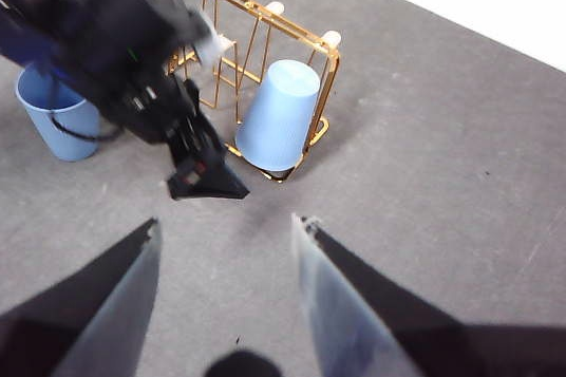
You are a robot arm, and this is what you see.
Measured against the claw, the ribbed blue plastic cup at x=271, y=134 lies right.
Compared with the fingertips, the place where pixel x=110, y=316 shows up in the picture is lower.
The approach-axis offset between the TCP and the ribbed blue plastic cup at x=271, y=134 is 36.1 cm.
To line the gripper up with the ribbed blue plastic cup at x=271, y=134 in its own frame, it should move 3.9 cm to the right and 10.9 cm down.
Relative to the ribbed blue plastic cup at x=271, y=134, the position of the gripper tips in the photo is lower.
